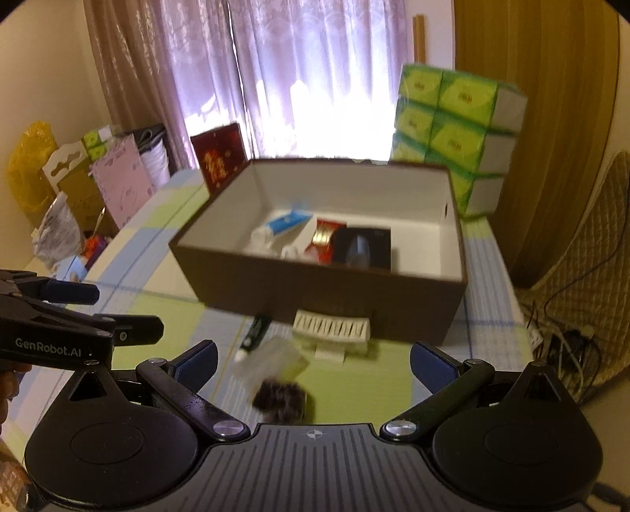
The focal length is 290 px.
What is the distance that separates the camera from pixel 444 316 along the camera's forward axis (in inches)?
10.98

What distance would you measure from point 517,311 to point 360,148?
1.309 meters

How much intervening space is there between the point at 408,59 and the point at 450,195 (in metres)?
1.156

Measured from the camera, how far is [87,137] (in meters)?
1.076

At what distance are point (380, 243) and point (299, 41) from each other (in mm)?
1299

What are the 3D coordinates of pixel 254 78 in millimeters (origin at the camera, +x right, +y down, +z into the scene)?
(-305, -990, 1243)

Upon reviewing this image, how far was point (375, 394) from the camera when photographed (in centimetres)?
29.7

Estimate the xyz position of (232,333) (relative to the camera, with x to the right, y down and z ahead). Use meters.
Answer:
(-0.110, 0.081, 0.378)

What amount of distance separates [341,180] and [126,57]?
179.4 cm

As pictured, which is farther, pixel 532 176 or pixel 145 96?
pixel 145 96

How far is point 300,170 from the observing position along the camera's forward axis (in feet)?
1.579

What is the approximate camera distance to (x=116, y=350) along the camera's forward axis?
36.6 centimetres

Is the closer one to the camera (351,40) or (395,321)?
(395,321)

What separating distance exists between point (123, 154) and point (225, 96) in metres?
0.616

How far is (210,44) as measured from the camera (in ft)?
3.611

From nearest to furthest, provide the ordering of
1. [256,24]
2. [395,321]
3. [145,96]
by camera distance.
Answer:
[395,321]
[256,24]
[145,96]

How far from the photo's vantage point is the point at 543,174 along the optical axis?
0.578m

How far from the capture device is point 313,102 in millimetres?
1318

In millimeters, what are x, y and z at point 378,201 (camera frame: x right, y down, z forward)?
(109, -120, 481)

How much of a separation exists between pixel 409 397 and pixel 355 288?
137 mm

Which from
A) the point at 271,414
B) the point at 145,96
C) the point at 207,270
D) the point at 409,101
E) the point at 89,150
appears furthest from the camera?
the point at 145,96

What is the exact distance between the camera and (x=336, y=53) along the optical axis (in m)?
1.111

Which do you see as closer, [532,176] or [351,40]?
[532,176]
